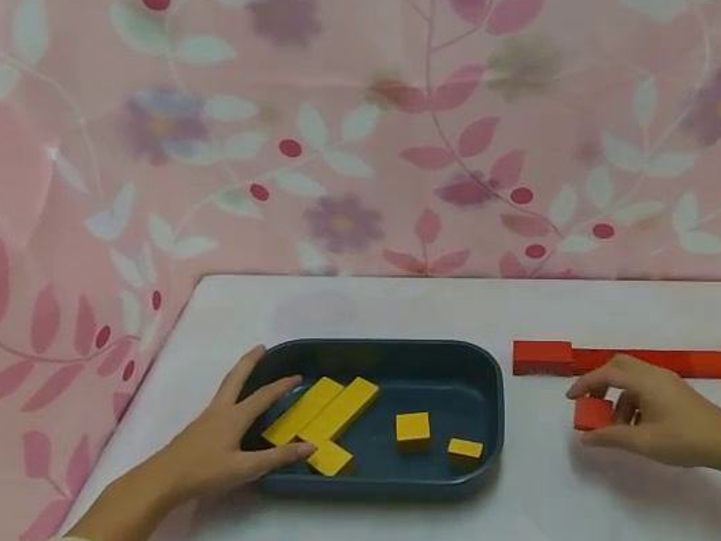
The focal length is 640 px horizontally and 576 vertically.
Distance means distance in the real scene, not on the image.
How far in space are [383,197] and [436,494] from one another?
1.136ft

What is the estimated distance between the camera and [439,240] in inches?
29.58

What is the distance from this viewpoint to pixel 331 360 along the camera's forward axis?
2.249 ft

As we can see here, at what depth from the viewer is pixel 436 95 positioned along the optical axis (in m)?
0.607

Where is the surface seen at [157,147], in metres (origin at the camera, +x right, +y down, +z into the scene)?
(-0.214, -0.145, 0.705)

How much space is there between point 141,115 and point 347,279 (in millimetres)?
315

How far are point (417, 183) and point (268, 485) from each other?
363 mm

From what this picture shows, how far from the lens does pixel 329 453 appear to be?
0.577 metres

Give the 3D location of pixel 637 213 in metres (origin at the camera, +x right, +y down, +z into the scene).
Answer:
(0.307, -0.070, 0.676)

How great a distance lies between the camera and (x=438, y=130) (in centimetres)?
63.7

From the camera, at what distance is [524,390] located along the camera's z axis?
25.00 inches

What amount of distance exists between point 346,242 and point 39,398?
1.196 ft

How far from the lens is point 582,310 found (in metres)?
0.706

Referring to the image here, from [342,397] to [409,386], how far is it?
0.221ft

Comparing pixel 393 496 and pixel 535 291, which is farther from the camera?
pixel 535 291

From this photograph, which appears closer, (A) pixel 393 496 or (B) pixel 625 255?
(A) pixel 393 496

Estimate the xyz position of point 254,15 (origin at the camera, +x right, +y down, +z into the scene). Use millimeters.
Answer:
(-97, -261, 595)

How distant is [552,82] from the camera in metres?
0.582

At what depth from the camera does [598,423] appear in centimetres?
53.0

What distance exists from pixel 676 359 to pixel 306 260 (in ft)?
1.468
